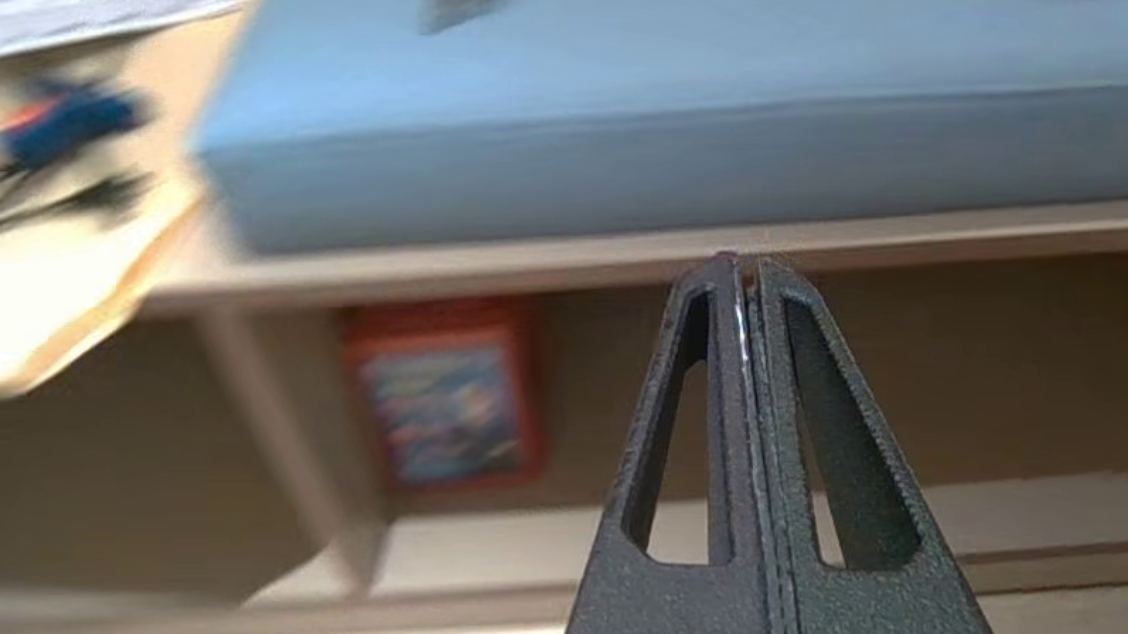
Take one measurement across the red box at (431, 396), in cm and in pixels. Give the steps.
Actual size ≈ 14.0 cm
Edges: (364, 403), (533, 387)
Apparent size = √((533 − 364)² + (403 − 387)²) = 170 px
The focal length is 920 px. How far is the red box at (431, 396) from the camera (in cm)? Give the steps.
Distance = focal length × actual size / apparent size = 920 × 14.0 / 170 = 75.8 cm
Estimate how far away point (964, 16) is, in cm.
53.7
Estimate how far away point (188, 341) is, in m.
0.980
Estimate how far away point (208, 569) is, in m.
0.793
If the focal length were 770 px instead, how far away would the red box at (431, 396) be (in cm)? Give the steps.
Distance = focal length × actual size / apparent size = 770 × 14.0 / 170 = 63.4 cm
